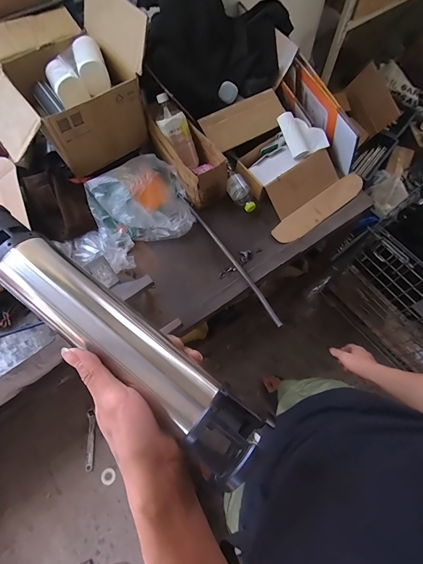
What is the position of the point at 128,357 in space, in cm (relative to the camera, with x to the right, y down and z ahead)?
(-7.6, 6.9, 27.9)

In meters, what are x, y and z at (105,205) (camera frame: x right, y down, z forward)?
(-0.287, -0.208, 0.820)

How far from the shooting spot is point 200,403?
0.270 metres

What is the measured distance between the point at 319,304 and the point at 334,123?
2.870ft

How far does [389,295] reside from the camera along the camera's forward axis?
1130 mm

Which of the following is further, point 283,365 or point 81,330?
point 283,365

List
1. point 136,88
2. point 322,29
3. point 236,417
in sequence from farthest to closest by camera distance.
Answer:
point 322,29 → point 136,88 → point 236,417

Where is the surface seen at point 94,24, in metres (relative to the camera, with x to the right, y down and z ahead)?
(-0.321, -0.704, 0.825)

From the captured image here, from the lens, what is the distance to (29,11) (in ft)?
2.912

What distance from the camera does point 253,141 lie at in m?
0.986

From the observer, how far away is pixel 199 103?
937 mm

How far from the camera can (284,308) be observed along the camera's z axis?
1.524m

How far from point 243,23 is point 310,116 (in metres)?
0.368

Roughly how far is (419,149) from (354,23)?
85.8cm

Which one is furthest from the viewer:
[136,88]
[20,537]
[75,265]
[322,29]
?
[322,29]

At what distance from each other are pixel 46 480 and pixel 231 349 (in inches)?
38.63

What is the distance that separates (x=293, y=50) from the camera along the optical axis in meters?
0.941

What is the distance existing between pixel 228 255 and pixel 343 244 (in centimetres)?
98.4

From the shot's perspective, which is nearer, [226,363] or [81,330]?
[81,330]

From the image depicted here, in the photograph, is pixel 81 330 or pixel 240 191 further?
pixel 240 191

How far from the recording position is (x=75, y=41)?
2.831 ft

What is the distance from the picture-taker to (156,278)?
851 millimetres

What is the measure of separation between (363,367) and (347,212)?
19.91 inches
